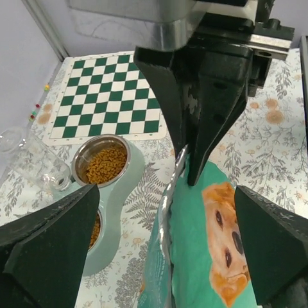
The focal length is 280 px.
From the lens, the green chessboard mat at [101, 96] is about 78.3 cm away.
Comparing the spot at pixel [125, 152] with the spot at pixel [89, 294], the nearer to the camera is the spot at pixel [89, 294].
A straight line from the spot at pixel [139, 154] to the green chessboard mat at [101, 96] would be 25.1 cm long.
